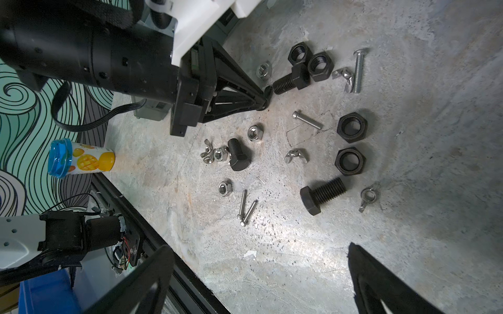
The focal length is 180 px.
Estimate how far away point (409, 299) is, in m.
0.062
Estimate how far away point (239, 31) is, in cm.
27.2
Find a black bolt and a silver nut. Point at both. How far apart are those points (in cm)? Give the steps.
Black bolt: at (240, 161), depth: about 22.5 cm
Silver nut: at (255, 133), depth: about 23.7 cm
Offset in the image plane: about 4.0 cm
Depth offset = 23.7 - 22.5 = 1.2 cm
Distance = sqrt(offset in the image plane^2 + depth offset^2) = sqrt(4.0^2 + 1.2^2) = 4.2 cm
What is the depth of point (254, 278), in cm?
22.1
